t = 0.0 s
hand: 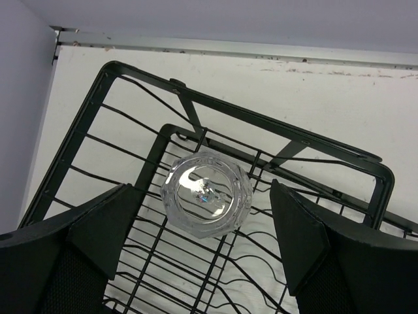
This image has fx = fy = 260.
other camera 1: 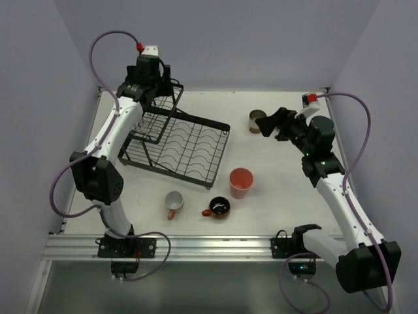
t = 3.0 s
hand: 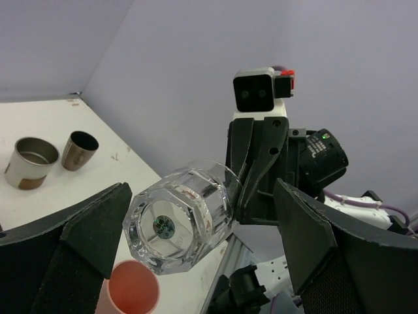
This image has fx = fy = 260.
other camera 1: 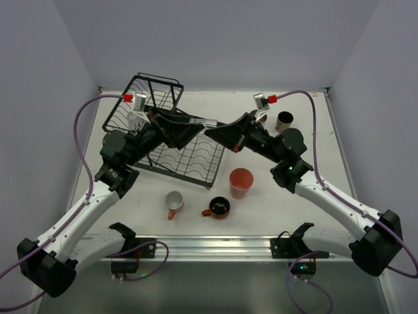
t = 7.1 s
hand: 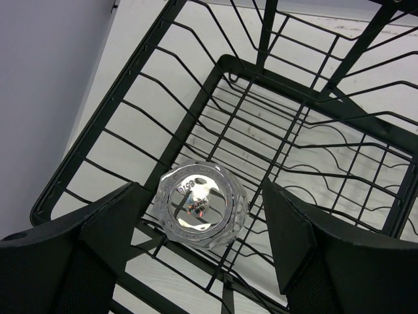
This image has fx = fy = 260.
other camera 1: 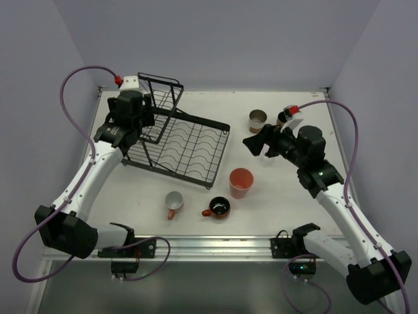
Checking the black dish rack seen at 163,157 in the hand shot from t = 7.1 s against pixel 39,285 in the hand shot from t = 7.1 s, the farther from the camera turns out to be the black dish rack seen at 163,157 in the hand shot from t = 7.1 s.
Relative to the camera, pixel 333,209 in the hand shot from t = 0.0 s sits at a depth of 360 mm.
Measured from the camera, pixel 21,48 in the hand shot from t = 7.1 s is 354 mm away.
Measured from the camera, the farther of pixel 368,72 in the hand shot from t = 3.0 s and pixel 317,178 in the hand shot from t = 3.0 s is pixel 368,72 in the hand shot from t = 3.0 s.
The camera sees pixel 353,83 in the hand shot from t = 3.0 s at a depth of 670 mm.
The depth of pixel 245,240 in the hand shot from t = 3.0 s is 876 mm.
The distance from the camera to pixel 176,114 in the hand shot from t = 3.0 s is 836 mm.
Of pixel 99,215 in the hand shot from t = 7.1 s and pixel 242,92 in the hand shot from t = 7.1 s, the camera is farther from pixel 242,92 in the hand shot from t = 7.1 s.
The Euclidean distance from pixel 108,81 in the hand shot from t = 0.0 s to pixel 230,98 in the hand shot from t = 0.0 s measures 260 mm.
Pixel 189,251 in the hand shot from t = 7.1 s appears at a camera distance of 353 mm.
